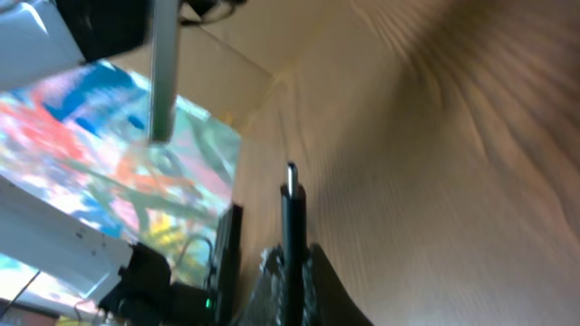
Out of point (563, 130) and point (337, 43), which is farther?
point (337, 43)

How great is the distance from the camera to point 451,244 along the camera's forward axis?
0.671 ft

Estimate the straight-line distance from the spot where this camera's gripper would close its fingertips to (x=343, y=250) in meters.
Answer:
0.211

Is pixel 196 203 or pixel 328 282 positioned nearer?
pixel 328 282

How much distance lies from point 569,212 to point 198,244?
49.86 inches

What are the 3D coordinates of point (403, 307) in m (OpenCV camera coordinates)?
(0.085, 0.106, 0.213)

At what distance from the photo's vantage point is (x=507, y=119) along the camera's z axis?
21.1 centimetres

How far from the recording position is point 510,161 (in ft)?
0.643

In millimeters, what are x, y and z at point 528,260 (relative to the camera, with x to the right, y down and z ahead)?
(136, 56, 164)

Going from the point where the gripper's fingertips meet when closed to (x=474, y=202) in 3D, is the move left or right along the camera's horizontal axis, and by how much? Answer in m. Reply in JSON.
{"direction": "right", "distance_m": 0.131}

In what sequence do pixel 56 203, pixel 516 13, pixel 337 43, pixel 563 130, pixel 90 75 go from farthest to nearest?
pixel 56 203, pixel 90 75, pixel 337 43, pixel 516 13, pixel 563 130

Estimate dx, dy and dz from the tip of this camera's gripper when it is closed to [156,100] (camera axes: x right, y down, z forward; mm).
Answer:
(-57, -62, 34)

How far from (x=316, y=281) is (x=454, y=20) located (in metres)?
0.339

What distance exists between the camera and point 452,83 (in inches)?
10.59

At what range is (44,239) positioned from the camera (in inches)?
12.12

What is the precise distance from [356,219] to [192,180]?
0.842 meters

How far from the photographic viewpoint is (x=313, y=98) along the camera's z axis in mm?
528

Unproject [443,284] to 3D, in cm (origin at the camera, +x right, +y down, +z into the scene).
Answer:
(10.5, 8.3, 19.7)

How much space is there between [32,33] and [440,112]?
0.352 meters

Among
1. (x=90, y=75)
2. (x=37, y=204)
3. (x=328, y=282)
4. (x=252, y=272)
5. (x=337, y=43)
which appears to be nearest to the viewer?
(x=328, y=282)

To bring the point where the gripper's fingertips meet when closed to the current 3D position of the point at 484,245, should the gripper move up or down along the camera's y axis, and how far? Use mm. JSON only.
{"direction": "down", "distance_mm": 19}

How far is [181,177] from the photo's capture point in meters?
1.023

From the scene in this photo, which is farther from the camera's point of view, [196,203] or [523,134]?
[196,203]

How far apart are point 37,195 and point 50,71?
1.065m

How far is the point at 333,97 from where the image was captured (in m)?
0.460

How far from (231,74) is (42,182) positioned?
2.589 ft

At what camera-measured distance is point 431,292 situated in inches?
7.90
